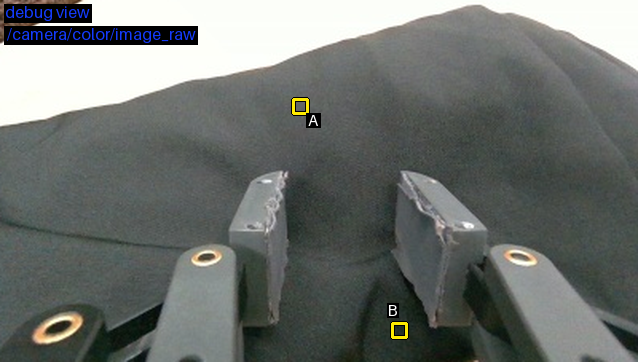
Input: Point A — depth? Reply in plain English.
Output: From the viewpoint of this photo, point A is 0.137m away.
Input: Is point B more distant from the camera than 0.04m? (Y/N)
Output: Y.
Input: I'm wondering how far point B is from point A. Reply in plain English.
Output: Going straight from point A to point B covers 0.088m.
